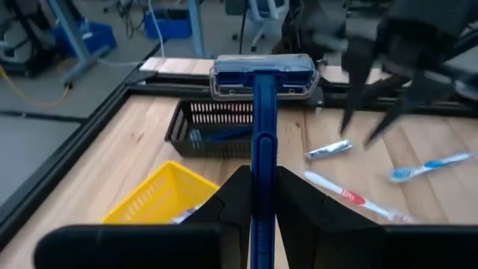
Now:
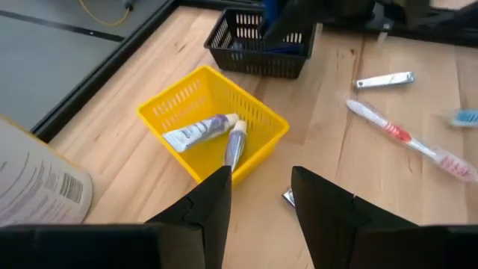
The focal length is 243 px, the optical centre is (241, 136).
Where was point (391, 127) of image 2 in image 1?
[347, 193]
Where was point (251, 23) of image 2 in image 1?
[205, 110]
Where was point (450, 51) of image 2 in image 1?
[371, 116]
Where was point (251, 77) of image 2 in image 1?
[213, 160]
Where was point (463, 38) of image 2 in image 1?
[377, 106]
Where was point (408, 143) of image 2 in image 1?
[363, 205]
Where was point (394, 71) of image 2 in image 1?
[335, 140]
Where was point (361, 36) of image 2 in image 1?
[301, 109]
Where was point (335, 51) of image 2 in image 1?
[283, 126]
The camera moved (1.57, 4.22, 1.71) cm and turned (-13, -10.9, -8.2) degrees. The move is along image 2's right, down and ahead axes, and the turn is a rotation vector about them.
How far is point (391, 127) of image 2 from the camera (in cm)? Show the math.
Same point in image 1: (347, 193)
Lens distortion: small
Corrected for the turn = (347, 193) rotated by (13, 10.9, 8.2) degrees = (396, 159)
Disparity in y = 159 - 127 = 32 px
Pixels from centre = 159 - 136 = 23 px
Depth = (focal length * move down - pixels from centre * move ahead) / disparity = (243 * 4.22 - 23 * 1.71) / 32 = (1025.46 - 39.33) / 32 = 986.13 / 32 = 30.8 cm
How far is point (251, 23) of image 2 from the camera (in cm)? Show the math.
Same point in image 1: (205, 110)
Lens distortion: small
Corrected for the turn = (205, 110) rotated by (13, 10.9, 8.2) degrees = (259, 51)
Disparity in y = 51 - 23 = 28 px
Pixels from centre = 51 - 136 = -85 px
Depth = (focal length * move down - pixels from centre * move ahead) / disparity = (243 * 4.22 - (-85) * 1.71) / 28 = (1025.46 - (-145.35)) / 28 = 1170.81 / 28 = 41.8 cm
